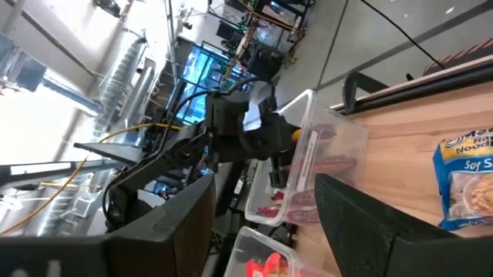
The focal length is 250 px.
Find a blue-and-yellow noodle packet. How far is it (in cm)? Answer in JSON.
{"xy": [463, 158], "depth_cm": 27.5}
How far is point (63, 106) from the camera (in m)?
3.537
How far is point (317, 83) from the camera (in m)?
2.968
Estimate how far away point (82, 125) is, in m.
4.180
